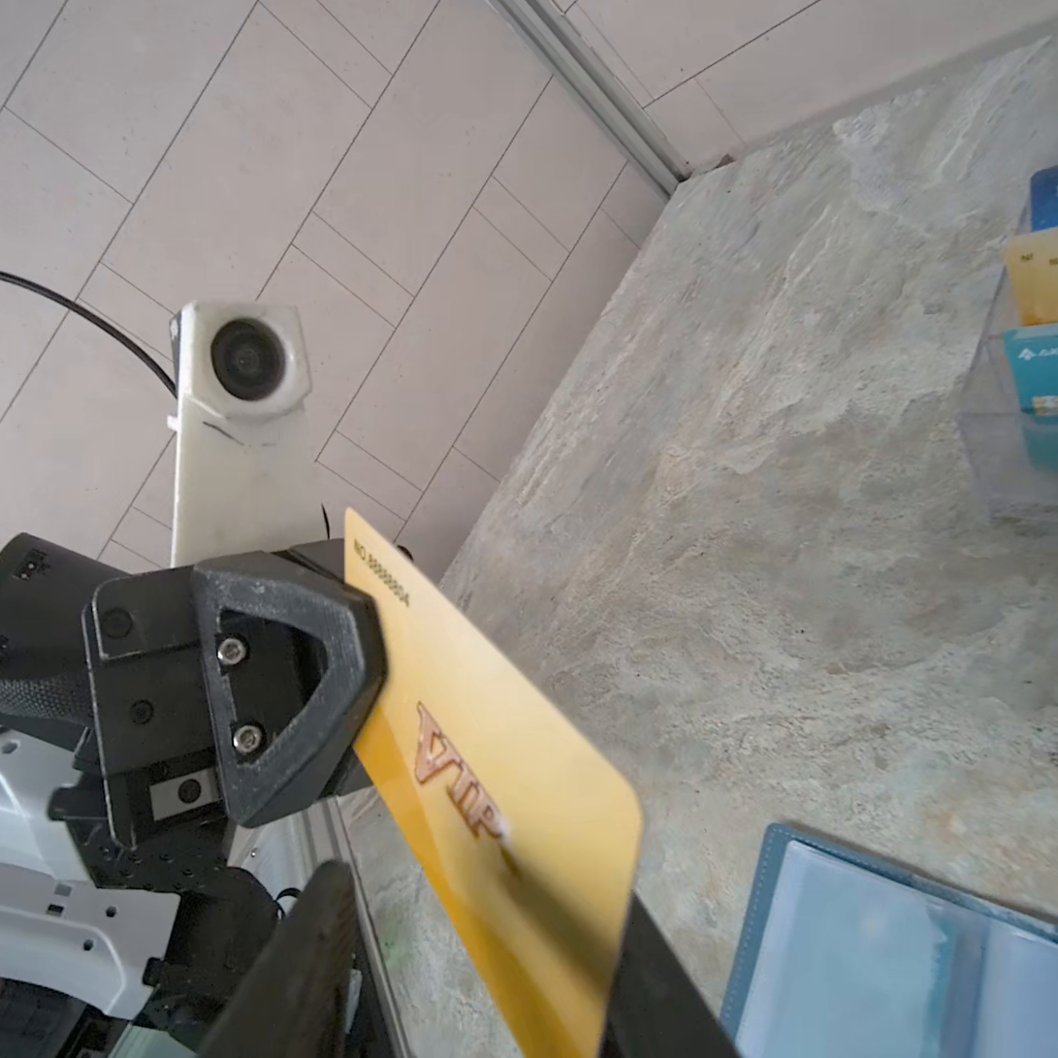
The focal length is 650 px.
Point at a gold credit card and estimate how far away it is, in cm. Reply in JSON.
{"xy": [516, 811], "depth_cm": 8.7}
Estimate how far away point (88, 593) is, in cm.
24.1
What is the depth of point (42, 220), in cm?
59.5
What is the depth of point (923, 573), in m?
0.301
